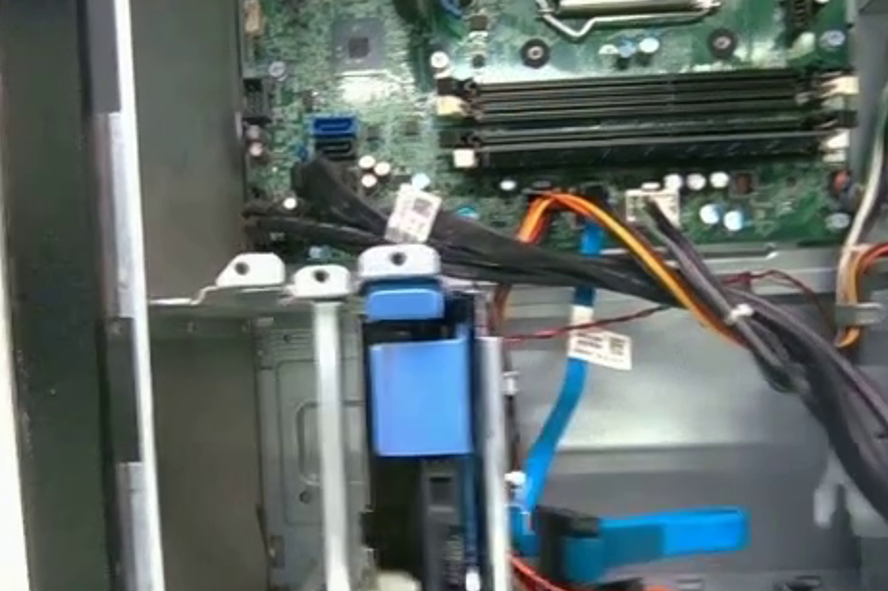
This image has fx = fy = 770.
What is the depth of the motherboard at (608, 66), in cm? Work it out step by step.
True size ≈ 24.3 cm
Edges: (243, 66), (848, 66)
Size in pixels = 848 - 243 = 605 px
Distance = focal length · true size / size in pixels = 770 · 24.3 / 605 = 30.9 cm
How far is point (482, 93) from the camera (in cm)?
30.4
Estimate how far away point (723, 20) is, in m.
0.304
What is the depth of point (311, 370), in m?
0.329
